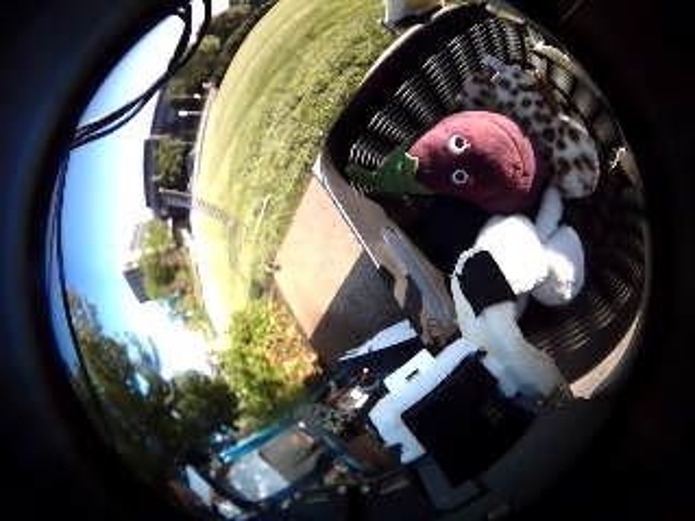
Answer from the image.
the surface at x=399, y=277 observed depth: 13 centimeters
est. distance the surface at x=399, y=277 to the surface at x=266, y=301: 211 centimeters
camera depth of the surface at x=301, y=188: 120 centimeters
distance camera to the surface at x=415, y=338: 49 centimeters
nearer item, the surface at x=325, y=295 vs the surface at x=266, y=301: the surface at x=325, y=295
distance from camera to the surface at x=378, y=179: 17 centimeters
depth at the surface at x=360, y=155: 16 centimeters
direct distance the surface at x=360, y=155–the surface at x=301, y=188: 119 centimeters
